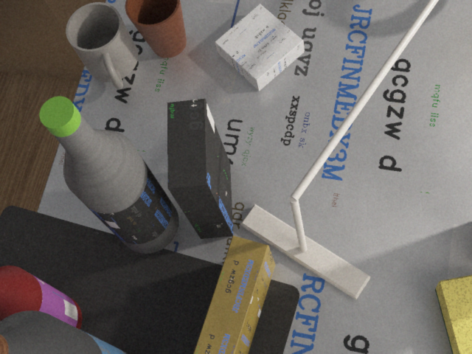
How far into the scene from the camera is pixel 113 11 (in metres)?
0.910

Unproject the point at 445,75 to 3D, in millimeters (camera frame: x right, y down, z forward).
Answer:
(261, -127, 887)

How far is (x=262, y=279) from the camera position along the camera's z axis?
0.771 m

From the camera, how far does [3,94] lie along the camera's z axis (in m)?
2.105

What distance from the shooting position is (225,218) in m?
0.792

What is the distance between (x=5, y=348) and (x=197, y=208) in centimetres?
27.7

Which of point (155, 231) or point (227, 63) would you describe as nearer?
point (155, 231)

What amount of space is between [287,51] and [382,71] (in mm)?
227

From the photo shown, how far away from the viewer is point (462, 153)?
846 millimetres

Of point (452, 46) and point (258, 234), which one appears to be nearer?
point (258, 234)

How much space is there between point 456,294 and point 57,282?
0.462 metres

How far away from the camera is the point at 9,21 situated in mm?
1828

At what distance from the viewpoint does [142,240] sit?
2.656 feet

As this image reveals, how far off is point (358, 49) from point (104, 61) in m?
0.324

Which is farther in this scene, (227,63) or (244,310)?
(227,63)

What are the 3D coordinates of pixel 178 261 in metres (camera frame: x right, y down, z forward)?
(-0.069, 0.101, 0.847)

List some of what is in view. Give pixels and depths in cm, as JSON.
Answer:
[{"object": "bottle", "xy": [111, 179], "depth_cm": 67.1}, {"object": "box", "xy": [259, 46], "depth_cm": 90.8}]

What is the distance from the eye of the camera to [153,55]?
37.78 inches
